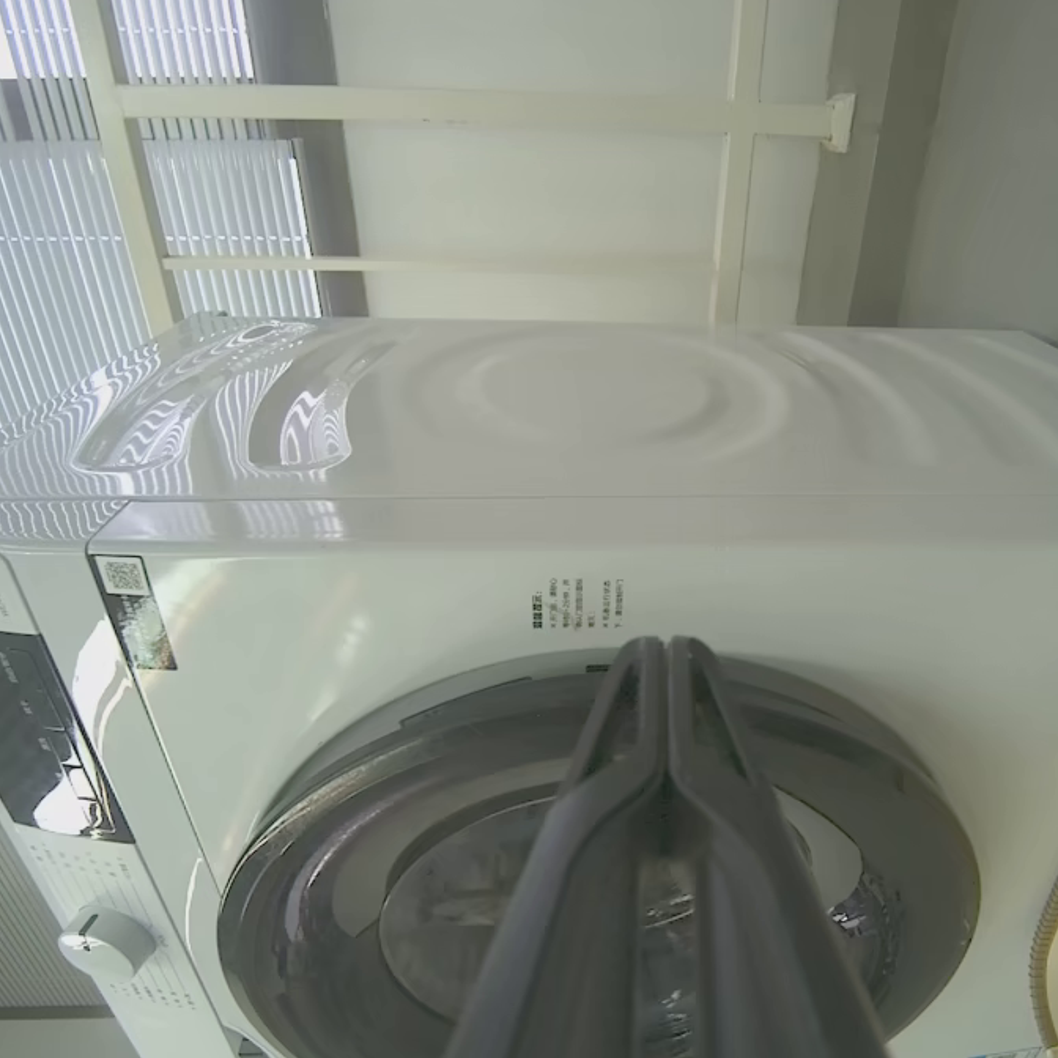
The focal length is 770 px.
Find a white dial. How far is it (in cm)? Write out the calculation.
Position in the image: (103, 942)
Edge pixels: (68, 922), (142, 964)
Size in pixels = sqrt((142 - 68)^2 + (964 - 922)^2) = 85 px
Real size: about 5.2 cm
Depth = focal length * real size / size in pixels = 770 * 5.2 / 85 = 47.1 cm
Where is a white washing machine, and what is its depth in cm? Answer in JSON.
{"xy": [263, 592], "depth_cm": 35.6}
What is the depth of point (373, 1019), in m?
0.512
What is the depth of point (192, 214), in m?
1.051
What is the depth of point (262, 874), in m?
0.404
